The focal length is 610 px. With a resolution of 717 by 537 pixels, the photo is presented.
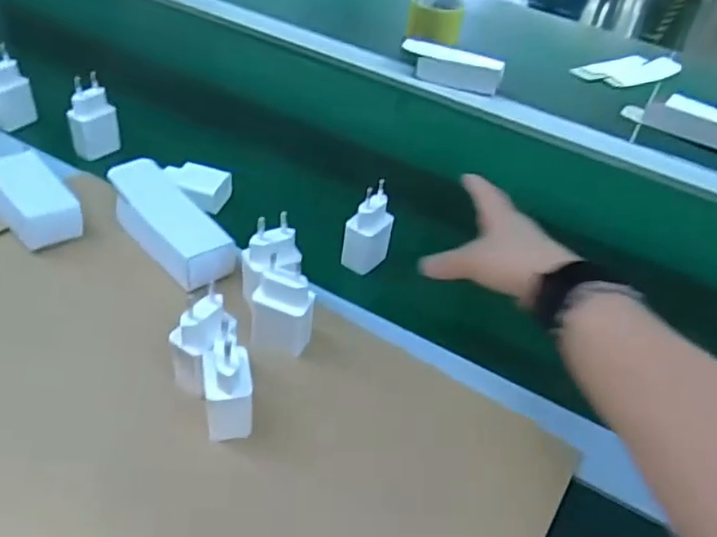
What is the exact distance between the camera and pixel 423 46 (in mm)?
822

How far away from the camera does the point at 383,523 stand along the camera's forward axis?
1.480 feet

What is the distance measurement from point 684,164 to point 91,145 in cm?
68.7

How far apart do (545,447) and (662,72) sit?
2.417ft

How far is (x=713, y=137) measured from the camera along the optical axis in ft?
2.54

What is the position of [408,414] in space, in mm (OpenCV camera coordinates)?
(38, 112, 468)

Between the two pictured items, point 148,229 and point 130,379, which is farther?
point 148,229

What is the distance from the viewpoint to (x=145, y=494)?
42.1 centimetres

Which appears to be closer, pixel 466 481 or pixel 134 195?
pixel 466 481

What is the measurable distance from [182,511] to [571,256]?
31.5 centimetres

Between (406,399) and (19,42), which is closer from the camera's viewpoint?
(406,399)

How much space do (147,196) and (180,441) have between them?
198 millimetres

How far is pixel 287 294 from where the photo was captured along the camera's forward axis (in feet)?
1.39

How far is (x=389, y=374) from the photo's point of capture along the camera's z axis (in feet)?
1.55

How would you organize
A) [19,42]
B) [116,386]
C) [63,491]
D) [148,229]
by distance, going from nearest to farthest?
[63,491], [116,386], [148,229], [19,42]

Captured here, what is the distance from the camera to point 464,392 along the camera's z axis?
18.01 inches

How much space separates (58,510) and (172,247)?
19.3cm

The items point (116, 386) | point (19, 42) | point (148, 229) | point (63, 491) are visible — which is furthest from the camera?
point (19, 42)

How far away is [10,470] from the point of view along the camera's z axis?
0.38 metres

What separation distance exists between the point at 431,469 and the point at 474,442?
0.04 m

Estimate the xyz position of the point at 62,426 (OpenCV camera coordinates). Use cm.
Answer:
(-19.6, 10.5, 40.3)

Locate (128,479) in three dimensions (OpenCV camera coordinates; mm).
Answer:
(-158, 145, 417)

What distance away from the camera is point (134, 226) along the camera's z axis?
0.50 metres
